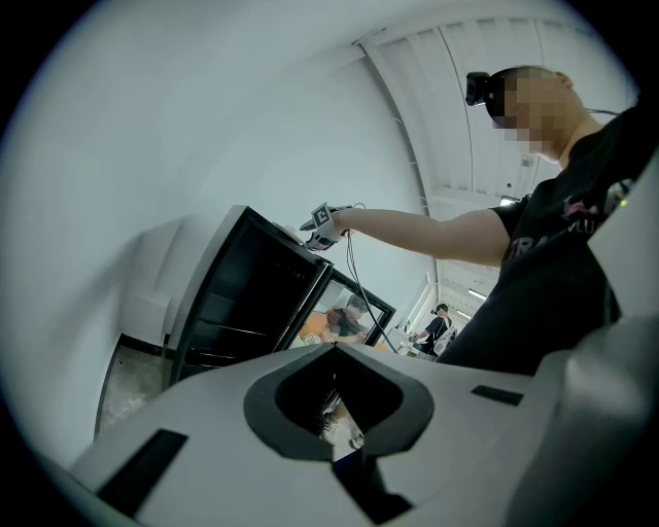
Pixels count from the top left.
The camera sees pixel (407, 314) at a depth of 3.59 m.
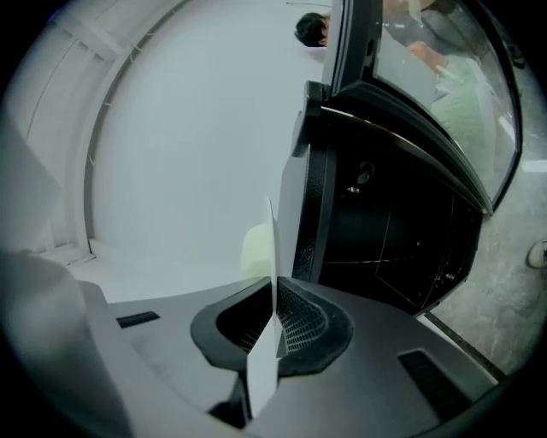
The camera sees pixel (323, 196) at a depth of 0.13 m.
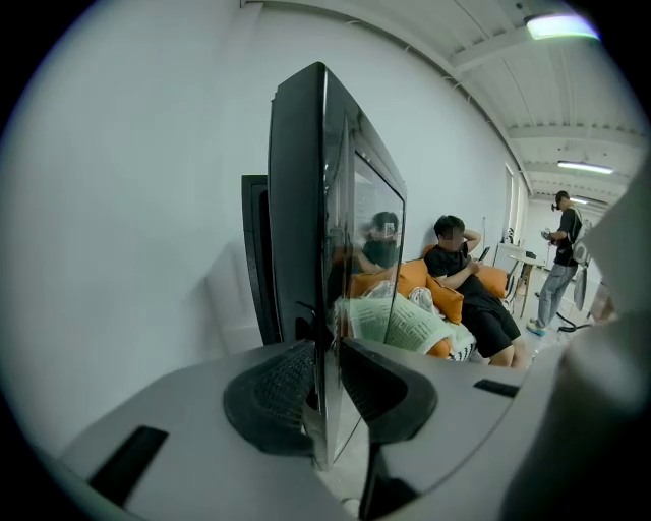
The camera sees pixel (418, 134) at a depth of 0.89 m.
